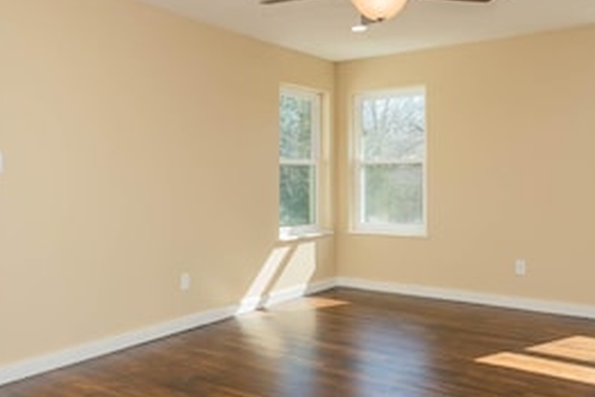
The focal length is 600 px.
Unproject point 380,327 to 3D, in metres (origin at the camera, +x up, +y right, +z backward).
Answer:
(-1.01, 0.65, -4.81)

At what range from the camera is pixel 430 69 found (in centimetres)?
589

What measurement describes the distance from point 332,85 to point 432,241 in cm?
197

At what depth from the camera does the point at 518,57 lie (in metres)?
5.38

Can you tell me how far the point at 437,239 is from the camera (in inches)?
234

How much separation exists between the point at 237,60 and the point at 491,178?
255 cm

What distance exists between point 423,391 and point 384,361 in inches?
22.0

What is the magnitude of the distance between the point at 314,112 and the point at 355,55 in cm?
73

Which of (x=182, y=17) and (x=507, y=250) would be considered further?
(x=507, y=250)

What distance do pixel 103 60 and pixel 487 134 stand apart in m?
3.46

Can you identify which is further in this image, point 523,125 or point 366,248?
point 366,248

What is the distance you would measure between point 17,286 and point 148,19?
6.86 feet

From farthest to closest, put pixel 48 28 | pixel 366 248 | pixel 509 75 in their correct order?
pixel 366 248 > pixel 509 75 > pixel 48 28

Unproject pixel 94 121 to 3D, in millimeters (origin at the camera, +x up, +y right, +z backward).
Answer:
(528, -1373, -3987)

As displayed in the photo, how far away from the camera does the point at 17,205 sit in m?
3.55

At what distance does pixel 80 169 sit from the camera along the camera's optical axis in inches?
154

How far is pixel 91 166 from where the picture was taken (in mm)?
3988

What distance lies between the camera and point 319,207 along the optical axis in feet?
21.2

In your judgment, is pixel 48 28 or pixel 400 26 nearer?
pixel 48 28

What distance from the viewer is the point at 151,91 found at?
440cm

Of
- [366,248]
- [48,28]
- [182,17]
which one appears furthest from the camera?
[366,248]

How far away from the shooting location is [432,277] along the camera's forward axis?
5987 millimetres

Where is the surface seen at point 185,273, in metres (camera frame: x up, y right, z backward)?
(-0.58, -0.90, -4.77)
